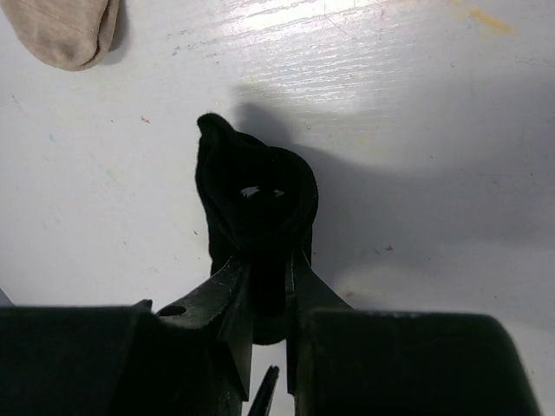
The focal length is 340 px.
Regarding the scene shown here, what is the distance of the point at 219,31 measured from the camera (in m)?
0.14

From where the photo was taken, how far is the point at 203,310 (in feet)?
0.24

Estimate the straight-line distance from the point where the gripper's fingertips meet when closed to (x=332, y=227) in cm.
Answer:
3.6

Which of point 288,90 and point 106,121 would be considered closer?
point 288,90

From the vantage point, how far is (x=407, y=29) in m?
0.11

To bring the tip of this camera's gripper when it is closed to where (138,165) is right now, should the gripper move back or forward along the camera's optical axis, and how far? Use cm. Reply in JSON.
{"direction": "forward", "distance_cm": 6.4}

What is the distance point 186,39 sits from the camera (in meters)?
0.15

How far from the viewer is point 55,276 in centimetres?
39.0

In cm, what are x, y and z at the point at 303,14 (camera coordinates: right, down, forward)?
(0.7, -7.0, 12.4)

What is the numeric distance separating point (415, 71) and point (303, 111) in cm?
4.7

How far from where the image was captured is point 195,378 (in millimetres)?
57

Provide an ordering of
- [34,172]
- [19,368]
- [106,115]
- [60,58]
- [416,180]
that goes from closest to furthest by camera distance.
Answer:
1. [19,368]
2. [416,180]
3. [60,58]
4. [106,115]
5. [34,172]

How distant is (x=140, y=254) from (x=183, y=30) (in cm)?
18.2

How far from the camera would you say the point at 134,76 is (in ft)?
0.58

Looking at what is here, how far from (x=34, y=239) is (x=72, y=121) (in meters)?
0.21

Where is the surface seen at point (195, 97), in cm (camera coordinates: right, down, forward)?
(-4.3, -5.3, 16.5)

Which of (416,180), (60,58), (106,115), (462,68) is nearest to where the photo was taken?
(462,68)

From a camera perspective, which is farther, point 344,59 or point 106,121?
point 106,121

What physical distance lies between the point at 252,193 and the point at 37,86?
17.6 cm

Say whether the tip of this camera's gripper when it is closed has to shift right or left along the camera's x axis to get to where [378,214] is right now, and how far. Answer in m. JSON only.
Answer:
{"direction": "right", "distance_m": 0.047}

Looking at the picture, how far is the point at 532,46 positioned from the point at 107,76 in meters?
0.19

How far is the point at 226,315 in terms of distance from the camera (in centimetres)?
7.3

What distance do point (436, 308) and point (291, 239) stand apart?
86 mm

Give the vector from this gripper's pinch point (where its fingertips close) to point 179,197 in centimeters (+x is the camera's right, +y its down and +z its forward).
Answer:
(-5.9, -2.4, 6.1)

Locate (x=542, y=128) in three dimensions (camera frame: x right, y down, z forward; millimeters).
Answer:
(83, -25, 108)

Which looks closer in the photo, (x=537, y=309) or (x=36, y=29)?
(x=537, y=309)

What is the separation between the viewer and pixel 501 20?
0.326 ft
